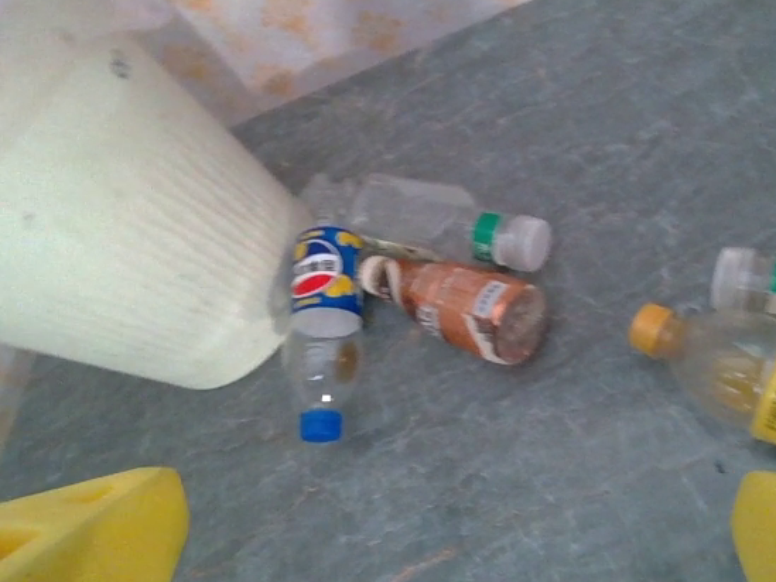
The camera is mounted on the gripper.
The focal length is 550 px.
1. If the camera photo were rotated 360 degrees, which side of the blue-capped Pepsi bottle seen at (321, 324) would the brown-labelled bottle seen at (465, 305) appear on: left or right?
right
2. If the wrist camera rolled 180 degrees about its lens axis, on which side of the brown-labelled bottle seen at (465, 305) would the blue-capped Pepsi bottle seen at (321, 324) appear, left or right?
right
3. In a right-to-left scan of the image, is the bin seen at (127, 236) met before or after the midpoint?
after
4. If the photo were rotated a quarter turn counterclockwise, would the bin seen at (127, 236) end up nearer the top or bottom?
bottom
